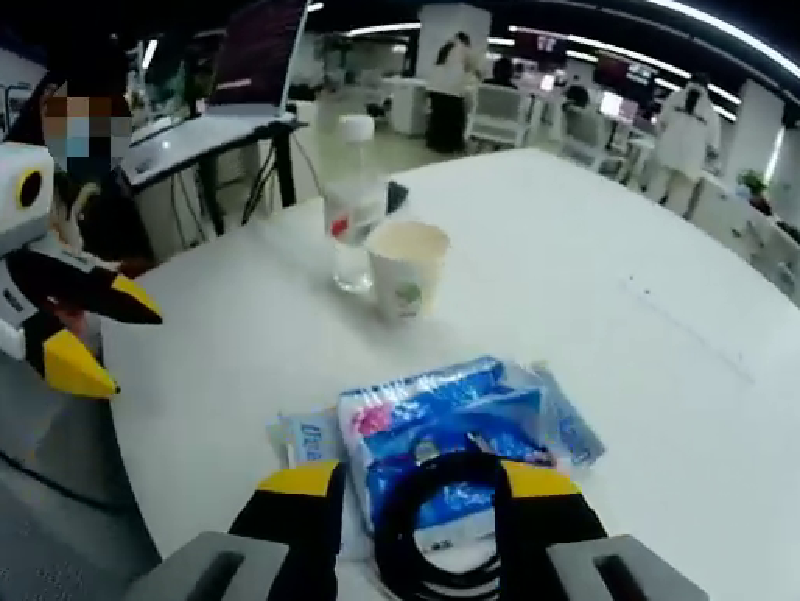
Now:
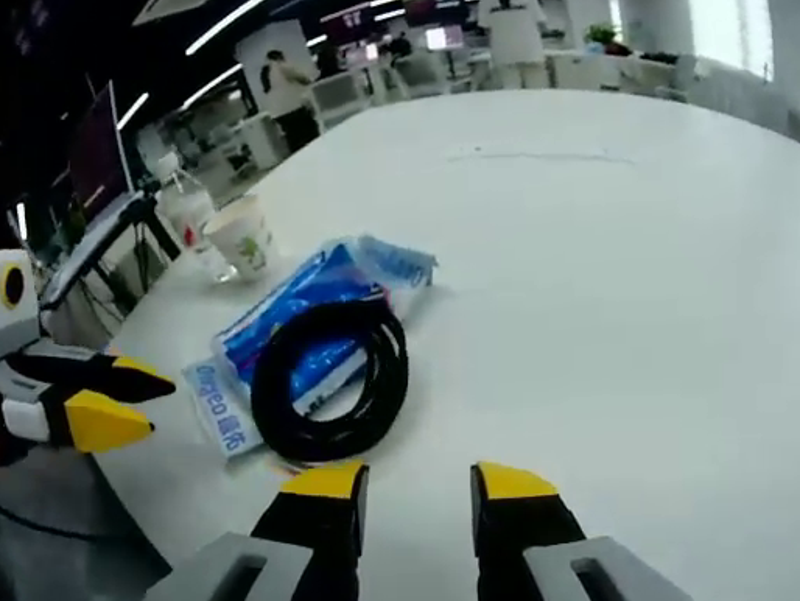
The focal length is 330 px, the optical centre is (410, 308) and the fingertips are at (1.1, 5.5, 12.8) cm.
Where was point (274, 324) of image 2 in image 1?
[423, 435]
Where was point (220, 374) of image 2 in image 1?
[328, 441]
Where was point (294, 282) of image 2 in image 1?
[456, 384]
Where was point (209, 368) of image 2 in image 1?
[316, 429]
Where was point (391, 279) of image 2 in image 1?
[559, 447]
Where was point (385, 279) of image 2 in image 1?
[554, 445]
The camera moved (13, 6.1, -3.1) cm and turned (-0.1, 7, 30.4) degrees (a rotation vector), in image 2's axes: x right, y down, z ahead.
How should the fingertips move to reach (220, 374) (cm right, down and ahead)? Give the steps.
Same point in image 1: (328, 441)
Lens distortion: too large to triangulate
Depth ~ 23.5 cm
Right of the camera ~ -15.6 cm
Down from the camera ~ 5.4 cm
From the fingertips = (right, down, depth) - fingertips = (-15.6, 5.4, 23.5) - (1.1, 5.5, 12.8) = (-16.7, -0.1, 10.7) cm
Between the fingers? no
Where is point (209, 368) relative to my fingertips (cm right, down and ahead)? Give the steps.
Same point in image 1: (316, 429)
Lens distortion: too large to triangulate
Depth ~ 23.8 cm
Right of the camera ~ -17.0 cm
Down from the camera ~ 5.0 cm
From the fingertips = (right, down, depth) - fingertips = (-17.0, 5.0, 23.8) - (1.1, 5.5, 12.8) = (-18.1, -0.5, 11.0) cm
Between the fingers? no
